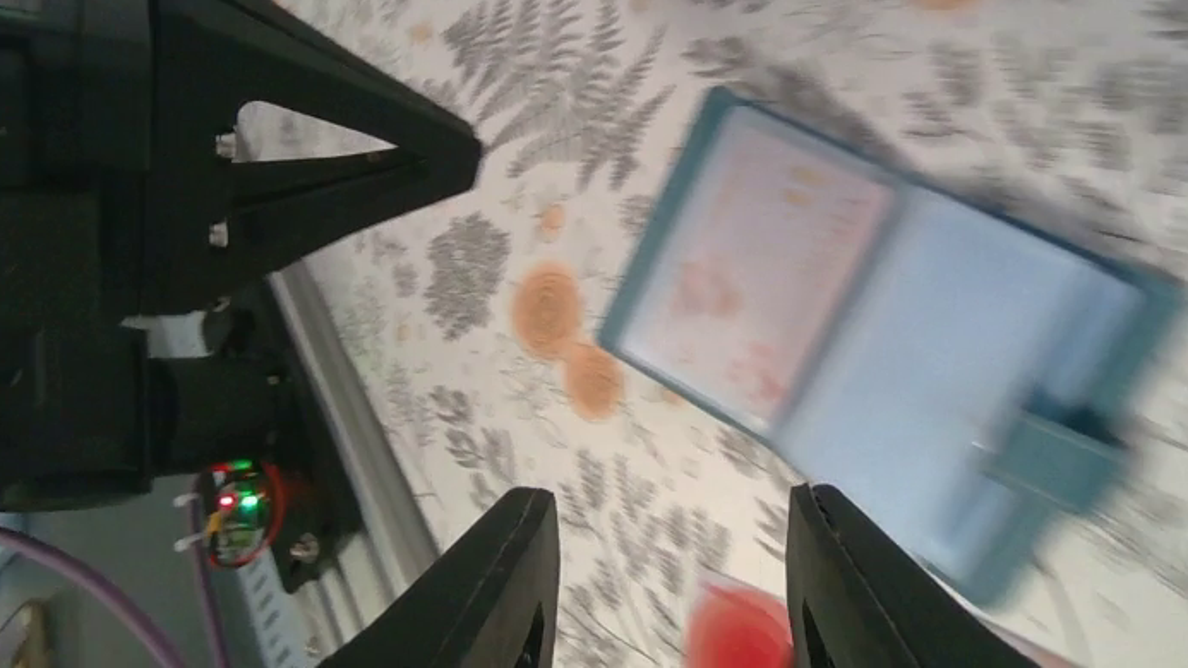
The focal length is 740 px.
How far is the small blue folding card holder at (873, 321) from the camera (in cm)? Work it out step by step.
Physical span ≈ 15.8 cm
Edge pixels: (638, 245), (1123, 462)
Span in the image = √((1123 − 638)² + (462 − 245)²) = 531 px
Distance = focal length × physical span / span in the image = 740 × 15.8 / 531 = 22.0 cm
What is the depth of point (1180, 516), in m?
0.188
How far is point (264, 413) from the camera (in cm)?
39.7
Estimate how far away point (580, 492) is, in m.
0.301
